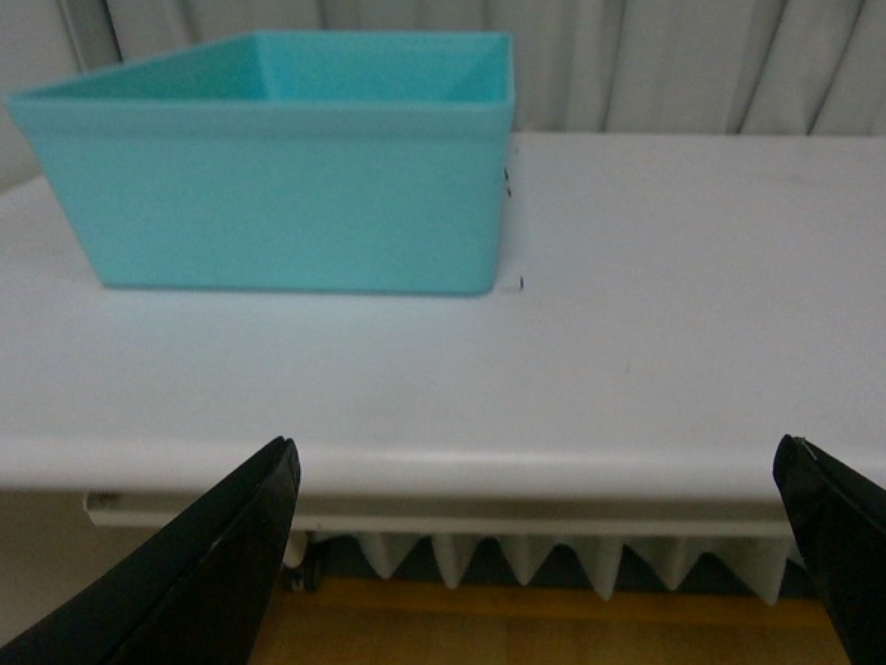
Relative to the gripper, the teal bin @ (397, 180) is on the left.
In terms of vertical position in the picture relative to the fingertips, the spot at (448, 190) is further up.
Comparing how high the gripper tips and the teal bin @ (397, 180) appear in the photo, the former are lower.
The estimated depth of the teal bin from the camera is 32.4 centimetres.
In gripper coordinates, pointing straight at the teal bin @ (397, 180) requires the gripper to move down.
